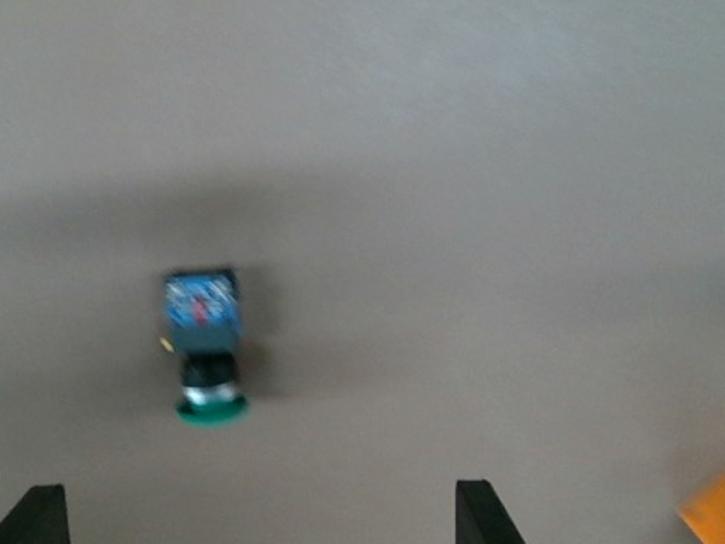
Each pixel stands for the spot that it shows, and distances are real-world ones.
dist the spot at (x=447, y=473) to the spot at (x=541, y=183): 16.5cm.
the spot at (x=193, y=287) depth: 31.8cm.
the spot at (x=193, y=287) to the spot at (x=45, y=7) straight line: 15.6cm.
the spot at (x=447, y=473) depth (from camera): 37.3cm.
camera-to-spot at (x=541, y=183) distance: 33.8cm.
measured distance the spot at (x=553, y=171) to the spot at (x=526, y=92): 4.1cm.
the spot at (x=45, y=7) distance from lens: 30.8cm.
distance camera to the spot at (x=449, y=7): 31.6cm.
